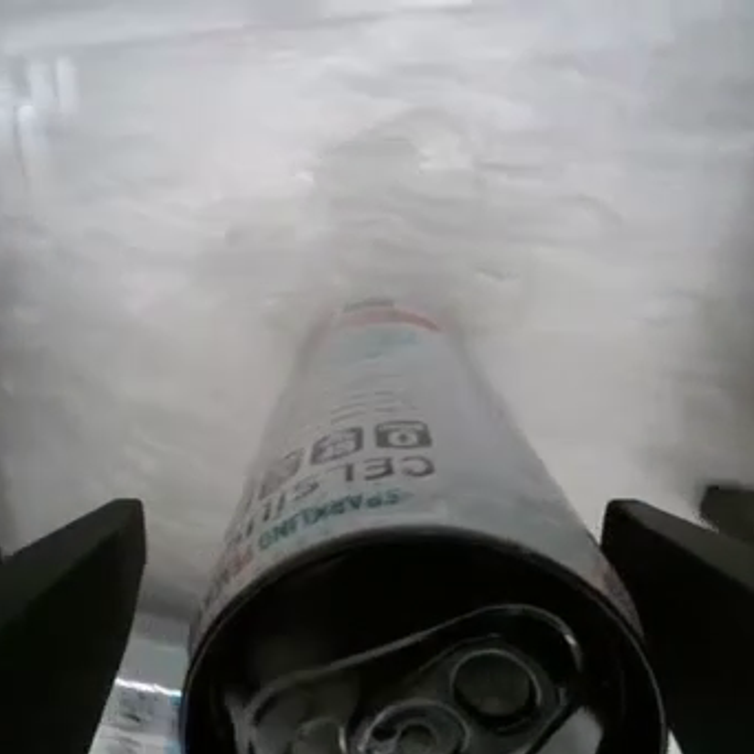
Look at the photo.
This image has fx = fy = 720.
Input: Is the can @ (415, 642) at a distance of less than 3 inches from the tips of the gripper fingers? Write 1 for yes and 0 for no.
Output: 1
